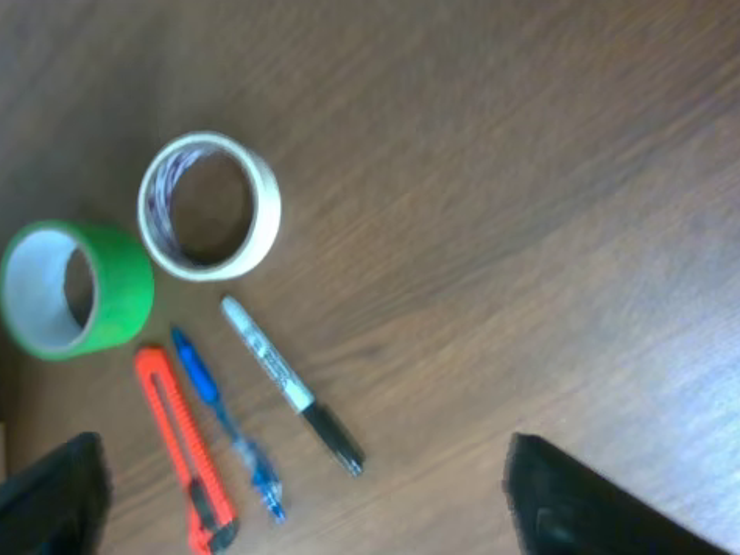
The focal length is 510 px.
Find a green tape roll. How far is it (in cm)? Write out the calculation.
Pixel: (44, 328)
Edges: (76, 223), (76, 354)
Apparent span = 354 - 223 = 131 px
Physical span ≈ 8.3 cm
Distance = focal length × physical span / apparent span = 510 × 8.3 / 131 = 32.3 cm
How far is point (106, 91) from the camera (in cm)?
36.4
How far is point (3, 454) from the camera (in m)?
0.409
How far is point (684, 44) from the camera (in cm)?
24.8
